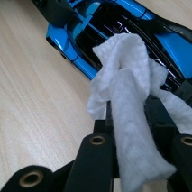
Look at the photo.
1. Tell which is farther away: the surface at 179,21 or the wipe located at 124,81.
the surface at 179,21
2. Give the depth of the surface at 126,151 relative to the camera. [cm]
7.0cm
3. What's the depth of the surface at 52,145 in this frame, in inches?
5.7in
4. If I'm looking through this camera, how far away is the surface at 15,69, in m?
0.185m
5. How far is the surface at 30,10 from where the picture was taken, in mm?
224mm
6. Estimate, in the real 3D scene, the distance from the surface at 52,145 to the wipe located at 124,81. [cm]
8.2cm
